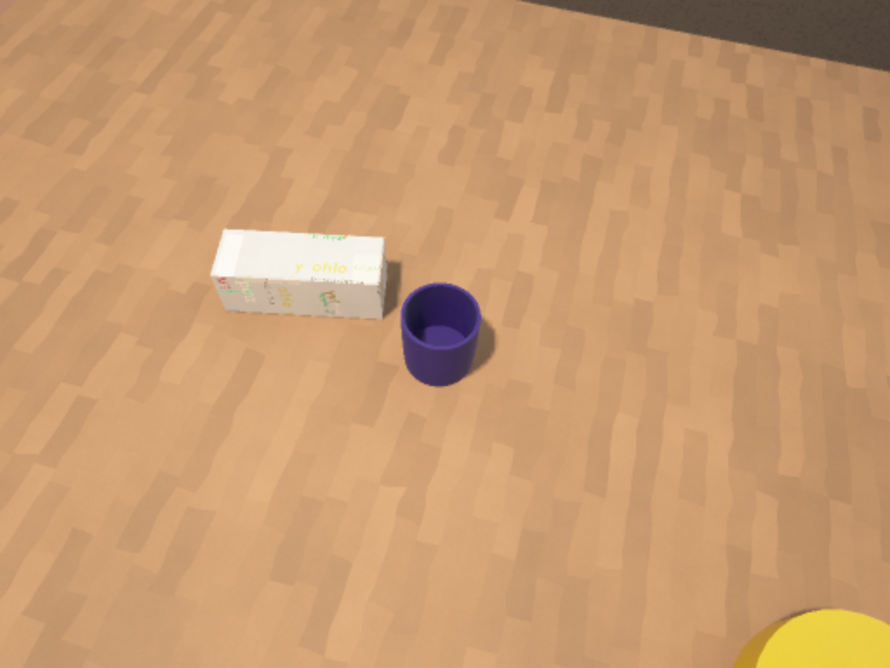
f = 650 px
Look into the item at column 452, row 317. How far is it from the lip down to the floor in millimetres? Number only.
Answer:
29
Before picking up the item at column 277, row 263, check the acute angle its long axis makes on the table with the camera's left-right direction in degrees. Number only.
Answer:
2
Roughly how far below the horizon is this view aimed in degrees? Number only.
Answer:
58
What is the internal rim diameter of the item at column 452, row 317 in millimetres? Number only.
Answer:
28
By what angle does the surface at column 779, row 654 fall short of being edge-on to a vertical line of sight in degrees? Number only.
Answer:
90
